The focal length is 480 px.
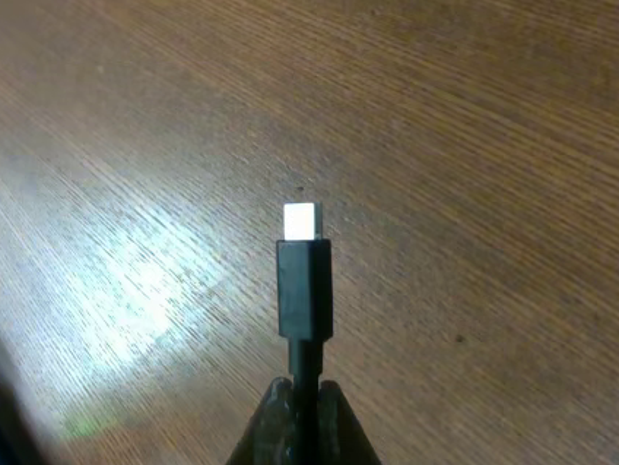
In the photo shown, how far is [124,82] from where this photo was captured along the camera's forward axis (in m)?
0.245

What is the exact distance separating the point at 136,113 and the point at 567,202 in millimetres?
197

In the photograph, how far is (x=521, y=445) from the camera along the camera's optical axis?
0.137 m

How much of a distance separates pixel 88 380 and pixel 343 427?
0.198 m

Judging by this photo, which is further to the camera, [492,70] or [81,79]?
[81,79]

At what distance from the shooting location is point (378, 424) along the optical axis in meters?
0.158

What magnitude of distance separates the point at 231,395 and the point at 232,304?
0.036m

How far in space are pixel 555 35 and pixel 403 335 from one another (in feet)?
0.352

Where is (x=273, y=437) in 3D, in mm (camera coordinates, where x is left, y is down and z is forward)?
(5, 30, 68)

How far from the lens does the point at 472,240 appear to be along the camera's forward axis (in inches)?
5.96

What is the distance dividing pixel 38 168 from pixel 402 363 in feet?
0.764

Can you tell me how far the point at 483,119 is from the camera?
0.155 meters

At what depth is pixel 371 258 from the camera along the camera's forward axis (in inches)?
6.58

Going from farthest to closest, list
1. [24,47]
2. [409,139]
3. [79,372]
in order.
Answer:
1. [24,47]
2. [79,372]
3. [409,139]

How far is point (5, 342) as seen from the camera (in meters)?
0.266

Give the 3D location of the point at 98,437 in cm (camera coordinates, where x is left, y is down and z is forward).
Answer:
(9.9, 9.6, 22.1)

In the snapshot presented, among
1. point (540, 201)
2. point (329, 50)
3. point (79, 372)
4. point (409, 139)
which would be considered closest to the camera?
point (540, 201)

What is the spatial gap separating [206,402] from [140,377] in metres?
0.039

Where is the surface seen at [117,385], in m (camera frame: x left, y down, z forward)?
(0.089, 0.071, 0.219)

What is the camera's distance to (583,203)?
0.138m

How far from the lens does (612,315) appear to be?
131 mm

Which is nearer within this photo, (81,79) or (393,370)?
(393,370)

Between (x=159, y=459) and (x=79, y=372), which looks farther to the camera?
(x=79, y=372)
